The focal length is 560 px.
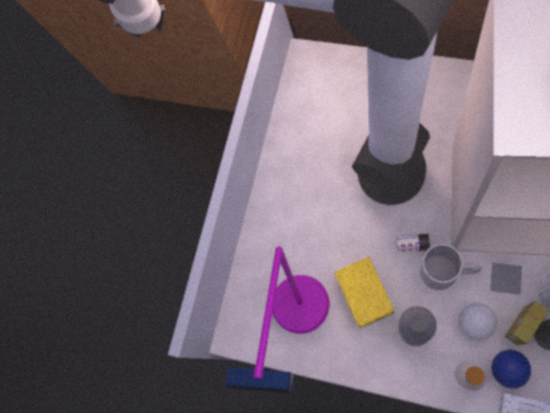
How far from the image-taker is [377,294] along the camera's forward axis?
40.84 inches

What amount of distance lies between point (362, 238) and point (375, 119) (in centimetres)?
35.2

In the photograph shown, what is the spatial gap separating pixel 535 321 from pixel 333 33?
78.6cm

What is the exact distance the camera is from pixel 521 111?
59.3cm

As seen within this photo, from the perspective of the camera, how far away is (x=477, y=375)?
908 mm

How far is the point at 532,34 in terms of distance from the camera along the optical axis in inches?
24.15

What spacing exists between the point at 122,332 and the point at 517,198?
1385 millimetres

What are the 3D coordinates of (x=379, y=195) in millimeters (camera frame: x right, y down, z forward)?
(204, -22, 1092)

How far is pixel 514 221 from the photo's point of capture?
1048mm

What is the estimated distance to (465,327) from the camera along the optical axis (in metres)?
0.975

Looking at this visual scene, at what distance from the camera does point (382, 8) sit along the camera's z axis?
51.5 centimetres

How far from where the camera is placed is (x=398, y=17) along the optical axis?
51.4 cm

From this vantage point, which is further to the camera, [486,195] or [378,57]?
[486,195]

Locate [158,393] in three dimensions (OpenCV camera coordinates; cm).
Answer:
(-35.4, 57.3, 175.4)

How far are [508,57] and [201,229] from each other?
1377mm
